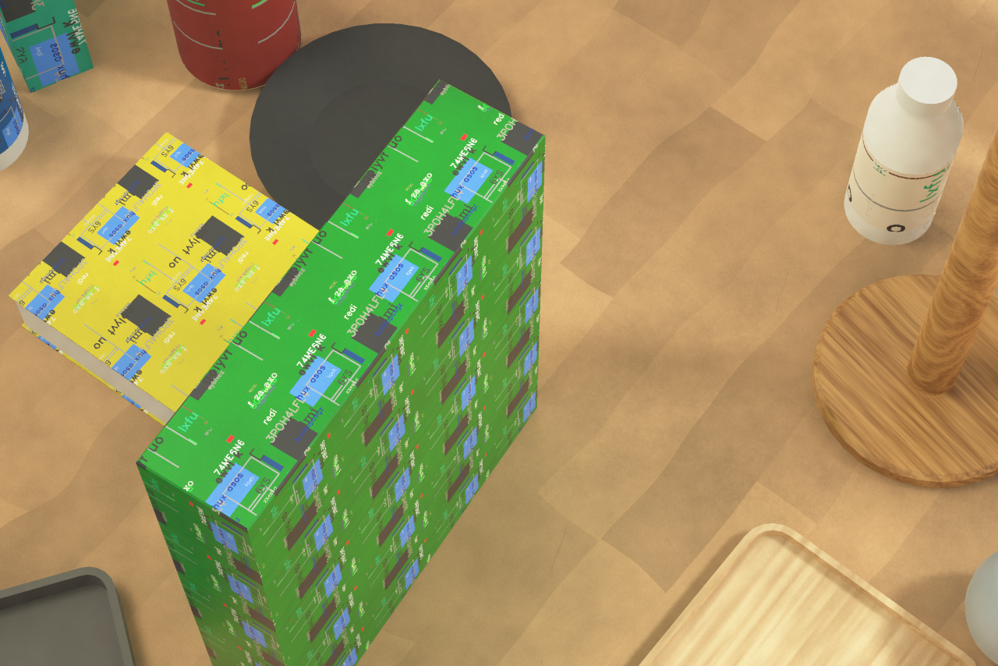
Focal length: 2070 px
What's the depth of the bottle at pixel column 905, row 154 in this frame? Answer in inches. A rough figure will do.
approximately 44 inches
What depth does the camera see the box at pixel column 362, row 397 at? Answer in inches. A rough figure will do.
approximately 34 inches
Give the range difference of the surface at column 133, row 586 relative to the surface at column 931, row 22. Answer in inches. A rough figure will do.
approximately -7 inches
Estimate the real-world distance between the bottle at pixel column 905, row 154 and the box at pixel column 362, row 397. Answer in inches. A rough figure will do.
approximately 15 inches
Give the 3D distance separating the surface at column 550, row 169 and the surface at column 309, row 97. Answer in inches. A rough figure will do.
approximately 6 inches
